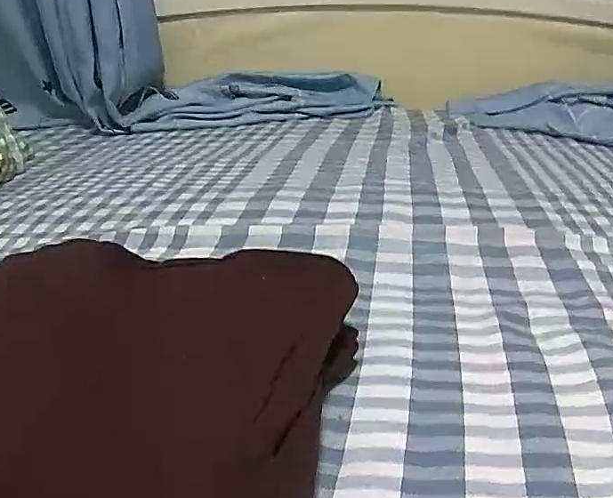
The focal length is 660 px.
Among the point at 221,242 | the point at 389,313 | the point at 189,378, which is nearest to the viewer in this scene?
the point at 189,378

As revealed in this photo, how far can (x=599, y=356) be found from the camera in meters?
0.389

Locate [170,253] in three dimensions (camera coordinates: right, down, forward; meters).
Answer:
(-0.129, 0.003, 0.620)

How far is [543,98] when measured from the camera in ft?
4.450

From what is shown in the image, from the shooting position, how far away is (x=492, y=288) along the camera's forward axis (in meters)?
0.503

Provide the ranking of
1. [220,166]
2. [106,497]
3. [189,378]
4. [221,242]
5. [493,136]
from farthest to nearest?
[493,136] → [220,166] → [221,242] → [189,378] → [106,497]

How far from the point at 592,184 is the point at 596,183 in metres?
0.016

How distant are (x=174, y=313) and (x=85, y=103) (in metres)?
1.134

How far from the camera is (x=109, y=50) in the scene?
1317mm

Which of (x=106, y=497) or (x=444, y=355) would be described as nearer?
(x=106, y=497)

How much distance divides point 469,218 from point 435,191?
0.338 ft

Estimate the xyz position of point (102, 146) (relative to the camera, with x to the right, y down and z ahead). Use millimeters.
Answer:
(-392, -213, 1253)

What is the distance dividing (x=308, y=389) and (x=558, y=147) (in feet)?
3.166

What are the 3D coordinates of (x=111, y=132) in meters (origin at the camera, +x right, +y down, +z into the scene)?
(-0.407, -0.263, 1.366)

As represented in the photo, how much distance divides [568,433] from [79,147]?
116.3cm

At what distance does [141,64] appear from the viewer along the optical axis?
138.9cm

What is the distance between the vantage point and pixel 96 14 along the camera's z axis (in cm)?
129.6

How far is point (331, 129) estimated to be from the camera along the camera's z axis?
124.2 cm

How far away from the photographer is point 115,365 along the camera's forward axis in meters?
0.330

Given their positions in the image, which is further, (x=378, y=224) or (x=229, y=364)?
(x=378, y=224)

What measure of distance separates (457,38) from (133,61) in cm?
71.9

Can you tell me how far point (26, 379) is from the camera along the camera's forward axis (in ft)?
1.052

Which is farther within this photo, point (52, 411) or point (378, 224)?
point (378, 224)
